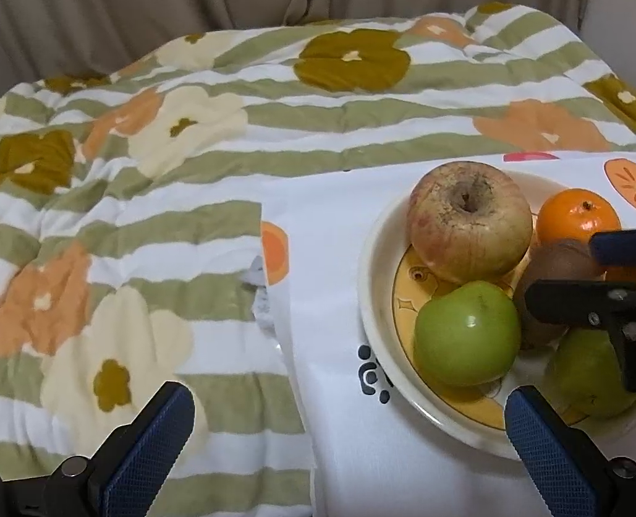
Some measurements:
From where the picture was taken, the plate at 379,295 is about 205 millimetres away.
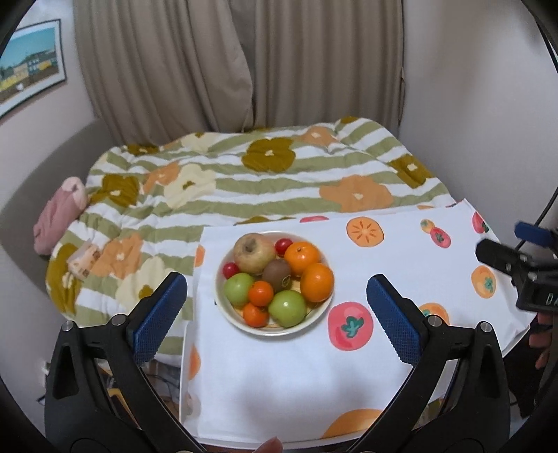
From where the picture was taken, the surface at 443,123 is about 839 millimetres away.
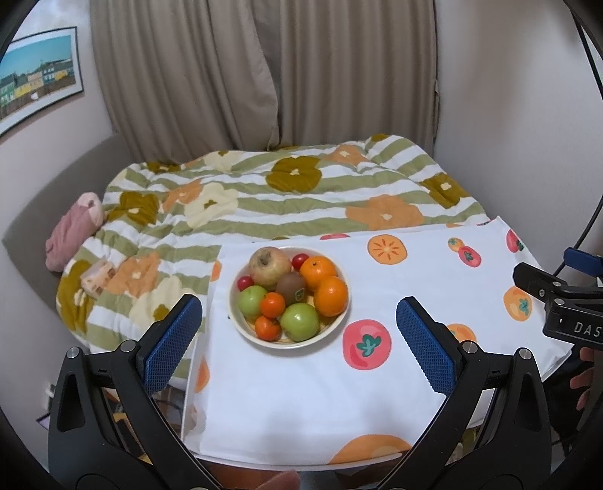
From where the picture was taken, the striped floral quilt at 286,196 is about 943 millimetres away.
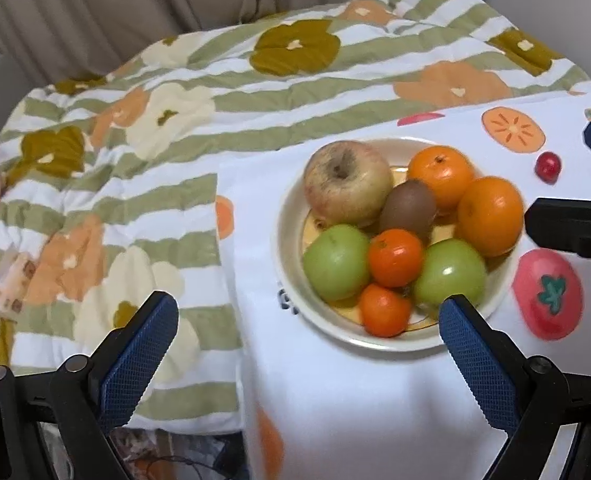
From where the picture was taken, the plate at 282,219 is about 265 millimetres away.
